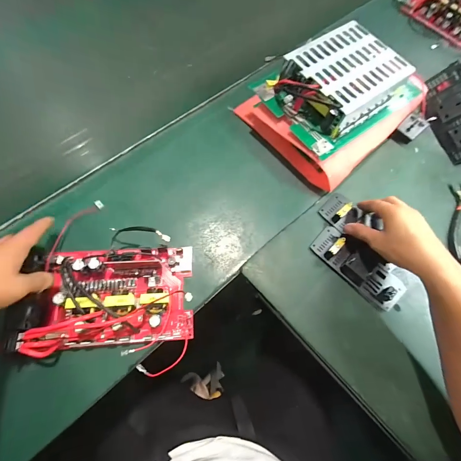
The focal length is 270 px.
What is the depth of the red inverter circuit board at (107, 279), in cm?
35.9
